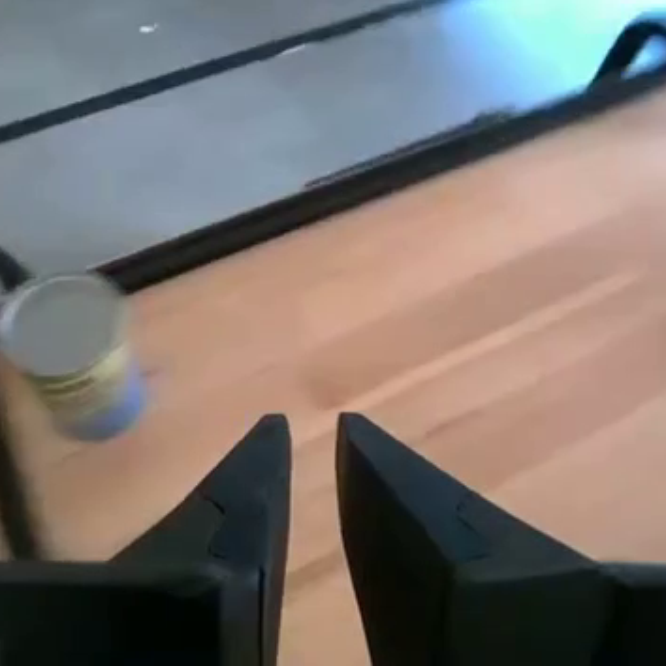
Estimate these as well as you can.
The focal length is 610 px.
grip width for the can: 5.6 centimeters
